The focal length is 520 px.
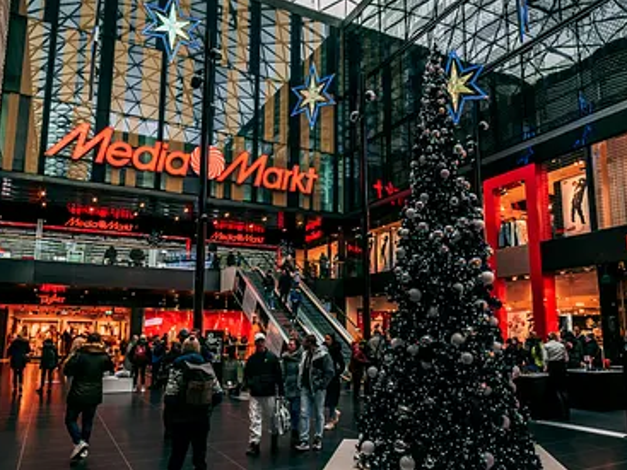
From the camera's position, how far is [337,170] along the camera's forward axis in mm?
33894

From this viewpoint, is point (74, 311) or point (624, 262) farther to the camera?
point (74, 311)

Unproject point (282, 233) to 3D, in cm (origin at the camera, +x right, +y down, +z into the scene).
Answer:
(-205, -4, 3591)

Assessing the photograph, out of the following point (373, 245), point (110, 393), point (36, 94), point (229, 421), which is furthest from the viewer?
point (373, 245)

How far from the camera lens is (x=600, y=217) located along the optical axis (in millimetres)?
18341

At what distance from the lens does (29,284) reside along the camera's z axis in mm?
22857

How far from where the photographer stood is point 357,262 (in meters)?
31.0

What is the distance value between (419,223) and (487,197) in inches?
676

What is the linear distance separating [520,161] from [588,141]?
113 inches

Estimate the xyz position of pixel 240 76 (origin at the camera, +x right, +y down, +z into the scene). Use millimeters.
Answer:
(-4596, -9960, 33813)

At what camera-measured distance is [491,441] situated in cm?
586

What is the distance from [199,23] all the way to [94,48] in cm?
640

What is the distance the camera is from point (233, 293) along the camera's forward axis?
2572 cm

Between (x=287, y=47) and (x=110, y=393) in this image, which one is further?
(x=287, y=47)

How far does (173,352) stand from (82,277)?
1203cm

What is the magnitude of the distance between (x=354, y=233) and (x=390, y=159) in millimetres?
5688

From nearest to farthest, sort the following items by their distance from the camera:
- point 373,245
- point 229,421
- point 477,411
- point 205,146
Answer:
point 477,411 < point 229,421 < point 205,146 < point 373,245

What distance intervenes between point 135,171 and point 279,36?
14.9 metres

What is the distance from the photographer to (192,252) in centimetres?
2559

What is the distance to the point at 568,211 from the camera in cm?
1991

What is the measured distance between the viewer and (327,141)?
34345 millimetres

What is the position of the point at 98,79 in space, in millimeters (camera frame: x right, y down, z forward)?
(-11640, -8359, 29185)
